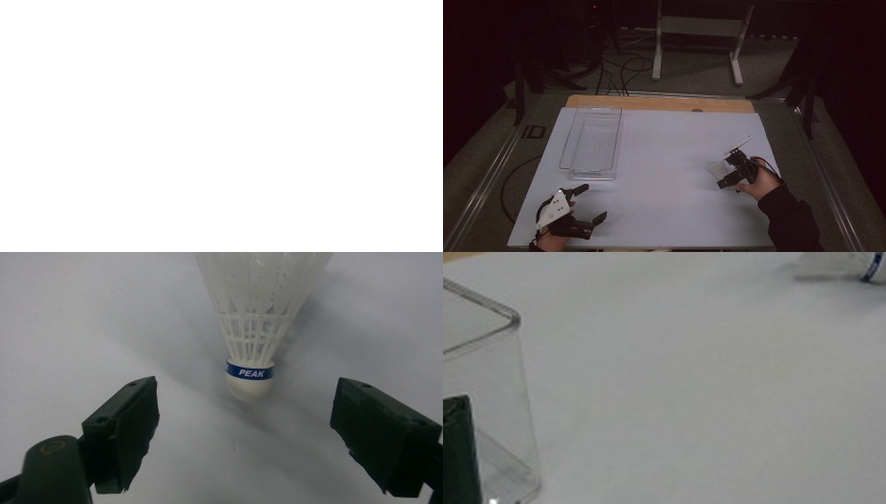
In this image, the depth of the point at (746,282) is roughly 41.6 centimeters.
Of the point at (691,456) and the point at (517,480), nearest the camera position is the point at (517,480).
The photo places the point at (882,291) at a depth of 40.5 centimeters.
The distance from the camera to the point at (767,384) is 27.7 centimeters.
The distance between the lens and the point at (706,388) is 27.3 centimeters.
